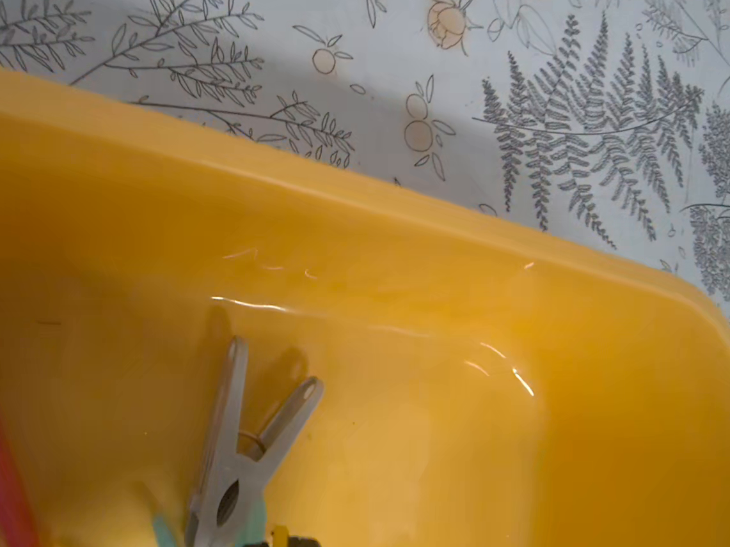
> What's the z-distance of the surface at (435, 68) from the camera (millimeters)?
Its depth is about 171 millimeters.
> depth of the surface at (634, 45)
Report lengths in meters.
It's roughly 0.235 meters from the lens.
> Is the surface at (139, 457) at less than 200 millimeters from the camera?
Yes.
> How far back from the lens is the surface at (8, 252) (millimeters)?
Its depth is about 89 millimeters.
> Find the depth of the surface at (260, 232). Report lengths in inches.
It's roughly 3.9 inches from the lens.
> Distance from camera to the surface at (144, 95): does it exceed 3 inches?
Yes.
